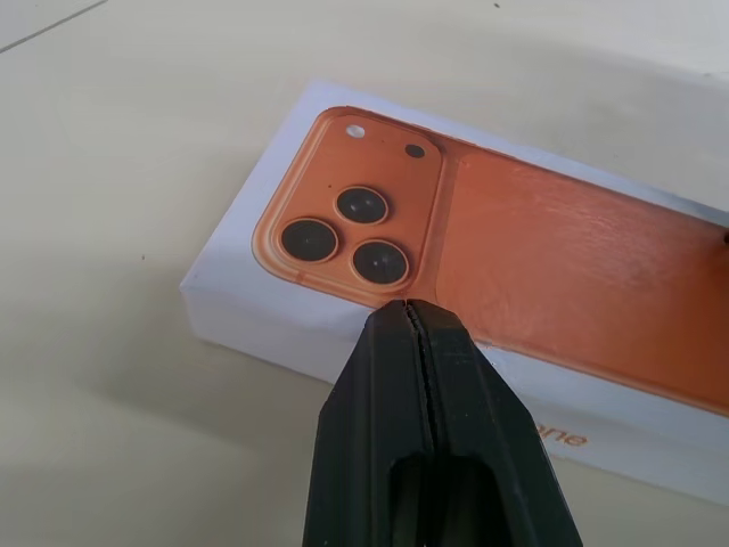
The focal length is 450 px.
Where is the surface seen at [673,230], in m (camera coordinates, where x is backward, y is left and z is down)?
(-0.128, -0.089, -0.013)

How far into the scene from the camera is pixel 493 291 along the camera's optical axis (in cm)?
10.9

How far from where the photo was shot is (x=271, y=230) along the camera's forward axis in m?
0.108

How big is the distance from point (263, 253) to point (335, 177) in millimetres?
31

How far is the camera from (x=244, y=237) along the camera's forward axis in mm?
105

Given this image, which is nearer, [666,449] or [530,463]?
[530,463]

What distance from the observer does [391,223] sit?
0.115 meters

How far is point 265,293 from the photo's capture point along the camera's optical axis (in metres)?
0.099

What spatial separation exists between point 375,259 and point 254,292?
2.9 centimetres

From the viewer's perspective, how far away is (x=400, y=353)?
0.072 meters

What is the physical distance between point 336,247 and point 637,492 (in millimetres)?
97

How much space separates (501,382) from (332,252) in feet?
0.175

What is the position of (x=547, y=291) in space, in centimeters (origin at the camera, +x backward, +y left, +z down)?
(-11.0, -4.5, 0.4)

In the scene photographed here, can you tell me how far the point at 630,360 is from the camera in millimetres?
103

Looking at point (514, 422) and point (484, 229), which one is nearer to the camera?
point (514, 422)

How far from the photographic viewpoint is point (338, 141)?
0.126 m

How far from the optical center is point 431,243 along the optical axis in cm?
11.3

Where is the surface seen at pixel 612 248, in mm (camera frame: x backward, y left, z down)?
(-121, -67, -7)

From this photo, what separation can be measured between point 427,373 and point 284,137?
86 millimetres

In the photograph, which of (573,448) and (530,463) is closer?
(530,463)

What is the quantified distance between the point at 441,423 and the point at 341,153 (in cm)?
8.5
